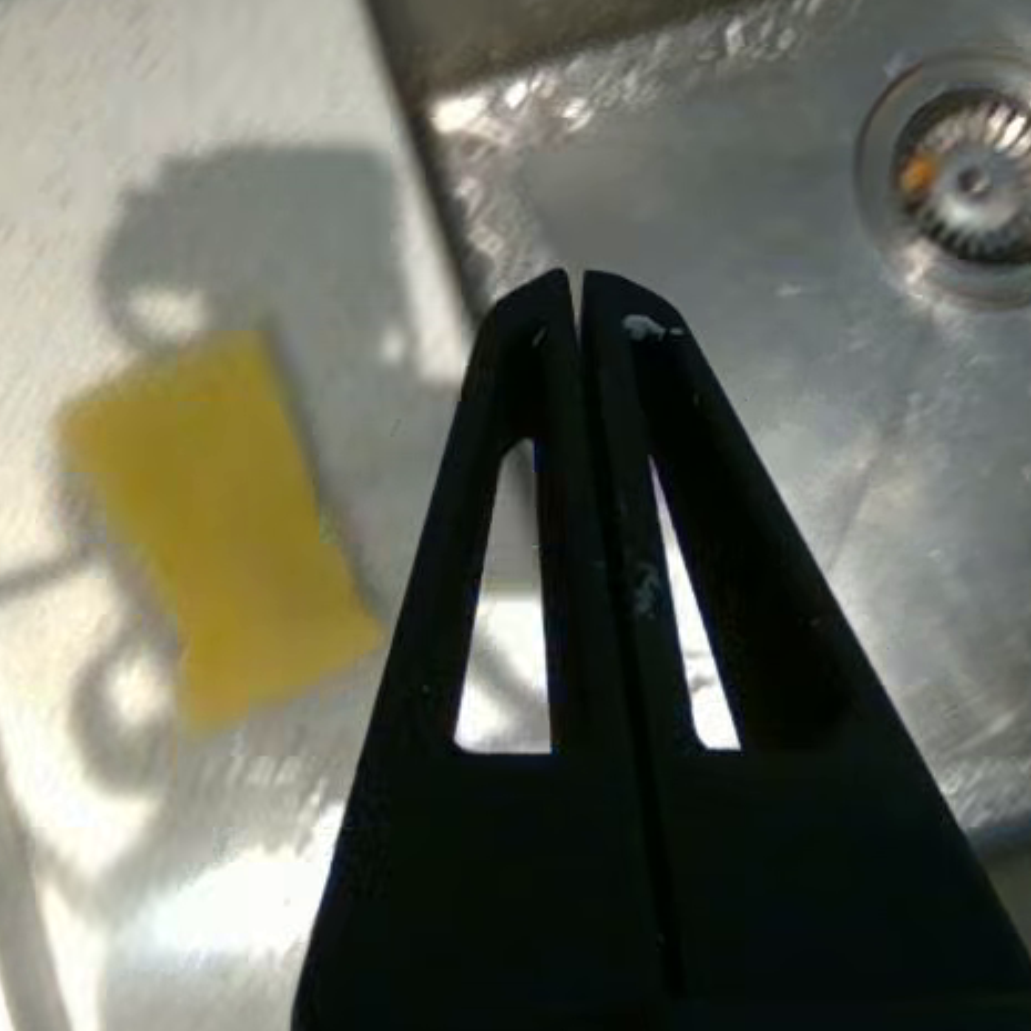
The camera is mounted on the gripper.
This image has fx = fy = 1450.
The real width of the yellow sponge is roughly 0.050 m.
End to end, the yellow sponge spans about 0.096 m.
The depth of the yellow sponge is 0.390 m.
